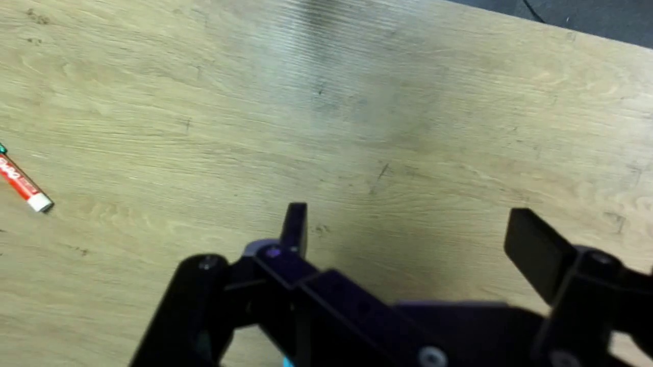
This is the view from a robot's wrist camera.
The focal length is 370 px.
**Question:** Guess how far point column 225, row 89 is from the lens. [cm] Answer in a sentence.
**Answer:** Point column 225, row 89 appears at a camera distance of 43.4cm.

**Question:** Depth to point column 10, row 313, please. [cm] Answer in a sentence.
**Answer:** Measured from the camera, point column 10, row 313 is 49.1cm away.

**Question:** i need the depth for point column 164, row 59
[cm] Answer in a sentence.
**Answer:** The distance between the lens and point column 164, row 59 is 42.9cm.

